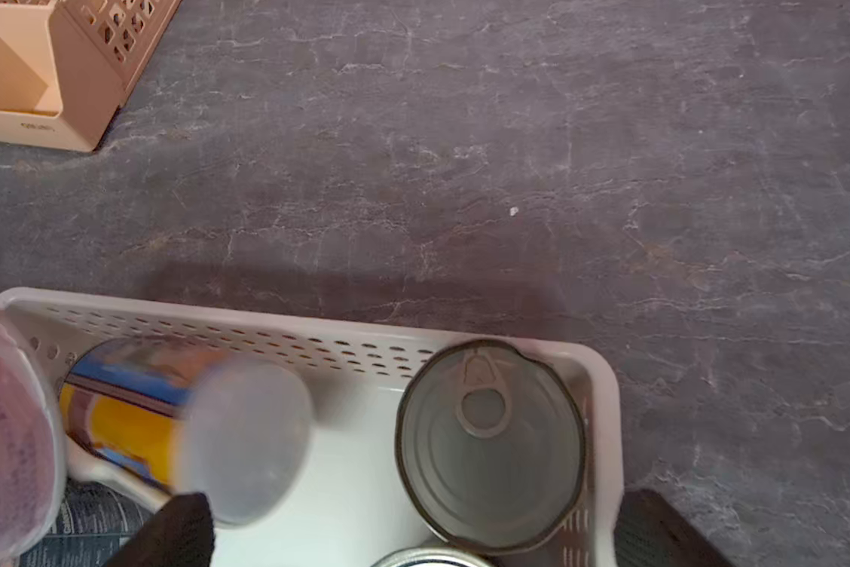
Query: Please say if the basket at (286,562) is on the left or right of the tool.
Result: left
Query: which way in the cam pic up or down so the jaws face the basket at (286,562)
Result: down
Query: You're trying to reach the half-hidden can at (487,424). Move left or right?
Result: right
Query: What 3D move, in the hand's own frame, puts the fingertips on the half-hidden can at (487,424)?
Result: 3.1 centimeters right; 6.4 centimeters down; 8.6 centimeters forward
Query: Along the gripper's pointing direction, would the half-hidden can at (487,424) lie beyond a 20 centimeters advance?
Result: no
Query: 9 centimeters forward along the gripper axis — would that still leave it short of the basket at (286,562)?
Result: yes
